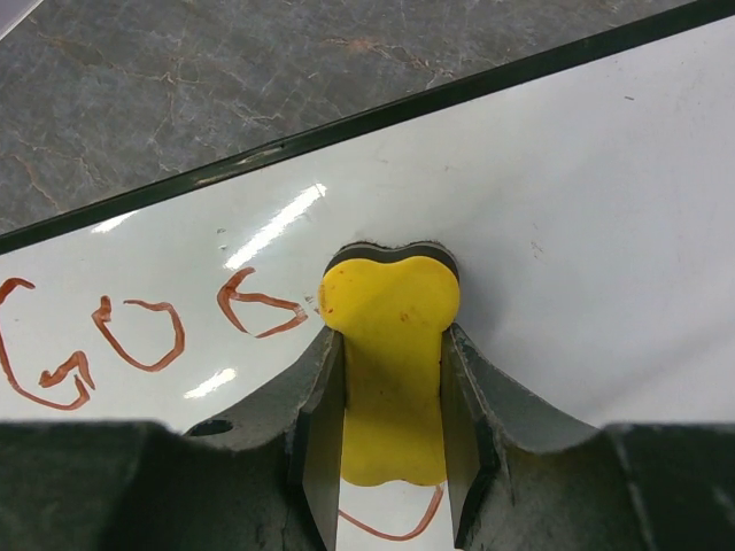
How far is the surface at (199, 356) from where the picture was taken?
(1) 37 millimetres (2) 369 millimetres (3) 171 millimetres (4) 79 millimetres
(3) 171 millimetres
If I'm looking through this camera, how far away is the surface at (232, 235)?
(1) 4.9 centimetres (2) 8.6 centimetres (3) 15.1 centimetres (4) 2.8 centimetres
(3) 15.1 centimetres
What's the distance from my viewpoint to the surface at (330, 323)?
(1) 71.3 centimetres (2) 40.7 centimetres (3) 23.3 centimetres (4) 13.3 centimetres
(4) 13.3 centimetres
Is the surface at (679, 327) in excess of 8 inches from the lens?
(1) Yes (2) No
(2) No
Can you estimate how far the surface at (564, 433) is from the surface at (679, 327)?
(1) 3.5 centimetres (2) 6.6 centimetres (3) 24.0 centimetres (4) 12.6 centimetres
(4) 12.6 centimetres
